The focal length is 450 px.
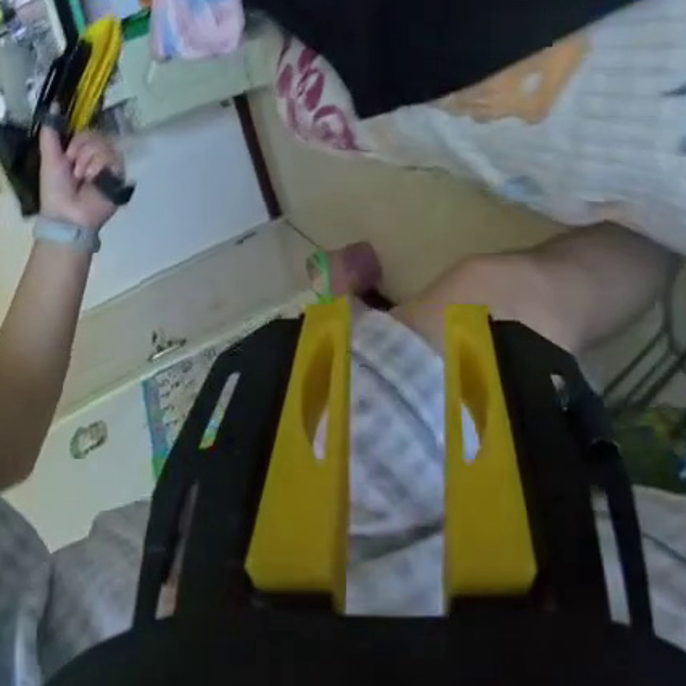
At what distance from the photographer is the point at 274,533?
69 millimetres

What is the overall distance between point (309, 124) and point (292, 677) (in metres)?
0.545

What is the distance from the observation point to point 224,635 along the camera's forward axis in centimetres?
5.1

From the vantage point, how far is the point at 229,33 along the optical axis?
331 mm

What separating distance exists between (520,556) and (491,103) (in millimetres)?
243

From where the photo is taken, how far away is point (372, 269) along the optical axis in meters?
1.674

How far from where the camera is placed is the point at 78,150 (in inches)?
15.29

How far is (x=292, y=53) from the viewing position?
456 millimetres

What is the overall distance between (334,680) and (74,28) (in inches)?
83.14

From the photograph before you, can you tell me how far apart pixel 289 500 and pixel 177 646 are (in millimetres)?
30

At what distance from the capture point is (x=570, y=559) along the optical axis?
0.195 feet

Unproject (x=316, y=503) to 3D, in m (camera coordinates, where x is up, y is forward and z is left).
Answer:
(-0.026, 0.072, 0.005)

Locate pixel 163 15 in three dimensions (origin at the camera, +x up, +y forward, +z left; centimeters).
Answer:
(31.3, 36.2, 18.6)

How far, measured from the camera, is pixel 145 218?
2266mm

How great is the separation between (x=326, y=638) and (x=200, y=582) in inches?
0.94

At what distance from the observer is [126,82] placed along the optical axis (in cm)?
154.7

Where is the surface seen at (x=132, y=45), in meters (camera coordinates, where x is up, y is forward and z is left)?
(1.137, 1.476, 0.863)

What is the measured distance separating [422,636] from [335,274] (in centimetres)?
162.9
